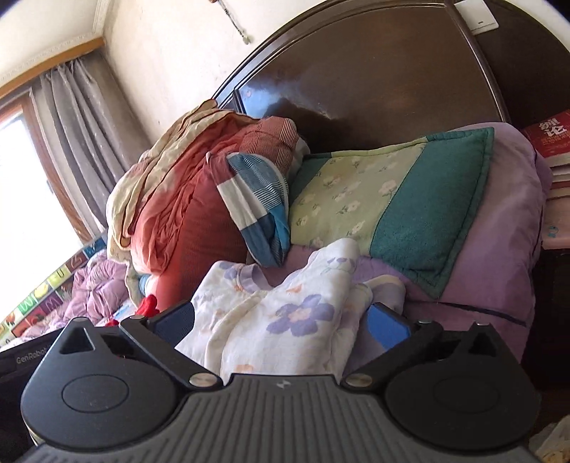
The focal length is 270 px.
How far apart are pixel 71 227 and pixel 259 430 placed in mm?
2042

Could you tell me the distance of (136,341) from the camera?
6.8 cm

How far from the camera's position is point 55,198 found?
4.493 feet

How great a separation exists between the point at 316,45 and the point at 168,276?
61.4 cm

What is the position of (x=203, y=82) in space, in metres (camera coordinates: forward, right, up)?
(0.982, -0.344, 0.698)

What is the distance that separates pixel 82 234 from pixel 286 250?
1.69 meters

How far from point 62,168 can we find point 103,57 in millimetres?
988

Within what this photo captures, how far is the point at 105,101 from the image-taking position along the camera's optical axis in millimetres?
1419

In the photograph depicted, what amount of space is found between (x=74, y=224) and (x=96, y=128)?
0.68 meters

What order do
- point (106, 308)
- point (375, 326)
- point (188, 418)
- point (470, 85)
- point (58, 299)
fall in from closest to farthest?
point (188, 418), point (375, 326), point (470, 85), point (106, 308), point (58, 299)

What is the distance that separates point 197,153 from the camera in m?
0.55

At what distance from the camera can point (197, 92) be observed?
3.429ft

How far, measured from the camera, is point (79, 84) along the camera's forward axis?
4.221 feet

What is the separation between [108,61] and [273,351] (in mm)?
2353

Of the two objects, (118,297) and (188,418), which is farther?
(118,297)

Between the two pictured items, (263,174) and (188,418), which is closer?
(188,418)

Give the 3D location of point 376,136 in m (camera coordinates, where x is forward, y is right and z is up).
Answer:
(0.550, 0.219, 0.239)

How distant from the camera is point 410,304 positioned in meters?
0.27

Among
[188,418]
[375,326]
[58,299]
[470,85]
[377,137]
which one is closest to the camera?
[188,418]

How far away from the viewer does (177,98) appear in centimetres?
116.7

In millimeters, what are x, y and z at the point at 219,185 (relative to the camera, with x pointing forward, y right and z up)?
(448, -107, 96)

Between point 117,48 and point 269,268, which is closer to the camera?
point 269,268

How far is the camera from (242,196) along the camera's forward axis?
447 millimetres
